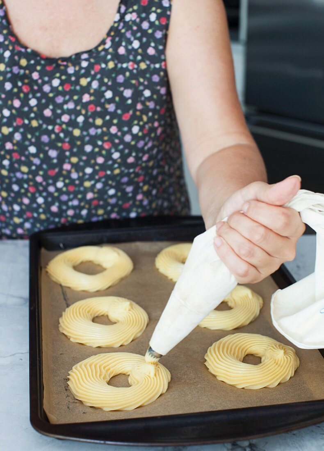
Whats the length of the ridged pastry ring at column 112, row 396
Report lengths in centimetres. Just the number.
9.3
